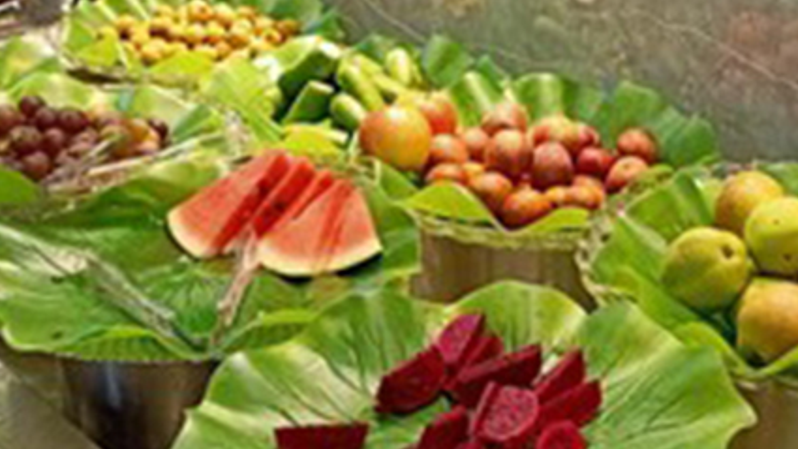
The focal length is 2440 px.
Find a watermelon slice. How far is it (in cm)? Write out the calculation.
Pixel: (323, 235)
Edge pixels: (261, 263), (370, 213)
Apparent span = sqrt((370 - 261)^2 + (263 - 213)^2) = 120 px
Physical span ≈ 9.5 cm
Distance from the camera = focal length * physical span / apparent span = 2440 * 9.5 / 120 = 193.2 cm
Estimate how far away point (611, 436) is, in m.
1.685
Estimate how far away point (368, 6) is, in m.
2.651
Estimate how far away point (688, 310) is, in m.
1.847
